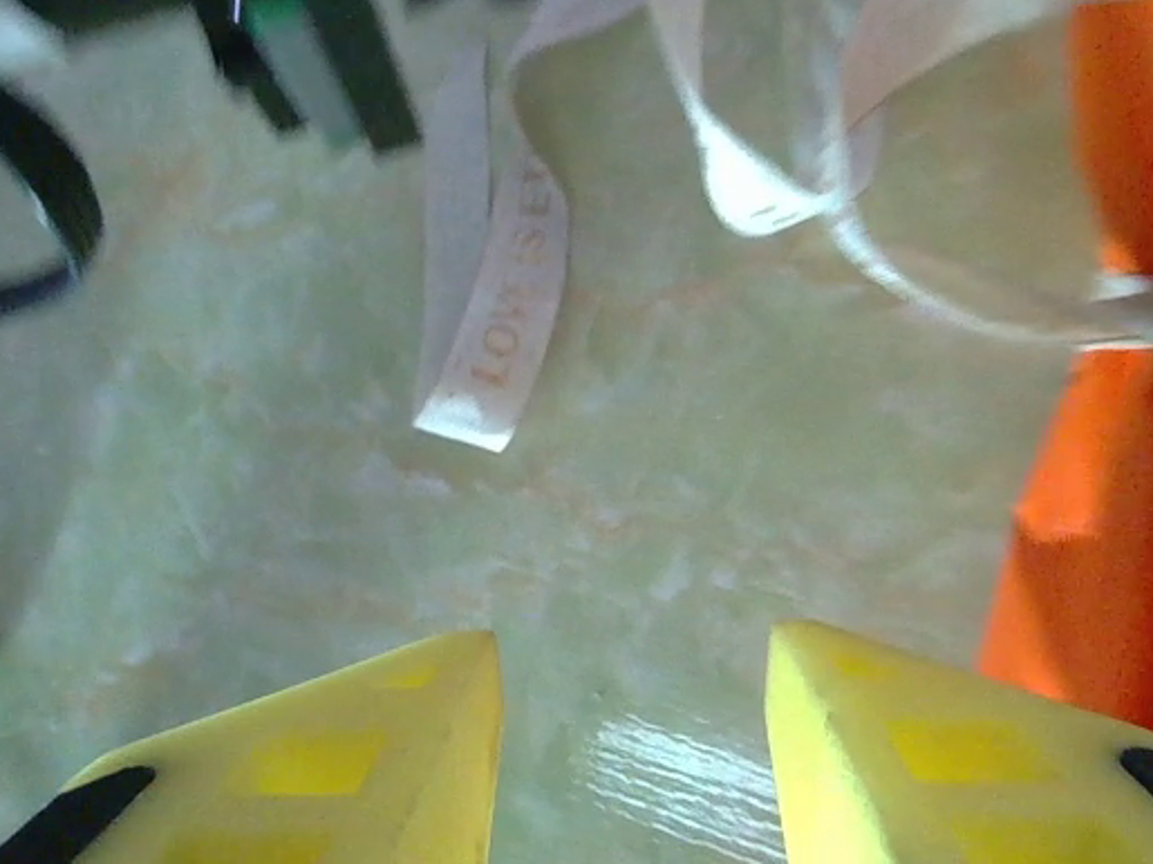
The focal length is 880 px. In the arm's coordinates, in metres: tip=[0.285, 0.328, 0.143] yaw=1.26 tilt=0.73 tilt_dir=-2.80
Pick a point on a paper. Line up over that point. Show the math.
Paper: pixel (1149, 527)
Spot straight below the gripper: (893, 538)
Offset right in the picture: about 0.050 m
Offset up in the picture: about 0.010 m
Picture right, in the arm's axes = (cos(yaw), sin(yaw)) = (cos(1.26), sin(1.26)) = (0.306, 0.952)
Picture up, in the arm's axes = (-sin(yaw), cos(yaw)) = (-0.952, 0.306)
Move = offset right * picture right + offset up * picture up = 0.050 * (0.306, 0.952) + 0.010 * (-0.952, 0.306) = (0.006, 0.051) m
New position = tip + move = (0.285, 0.328) + (0.006, 0.051) = (0.291, 0.379) m
Distance to move = sqrt(0.006^2 + 0.051^2) = 0.051 m
Lined up before the move (within 0.02 m)? 0.051 >= 0.02, so no
